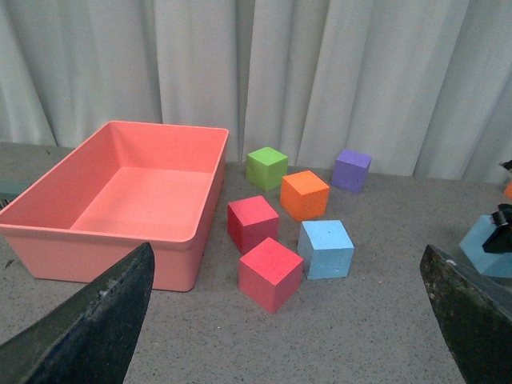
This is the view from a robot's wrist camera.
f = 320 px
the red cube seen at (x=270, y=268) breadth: 0.084 m
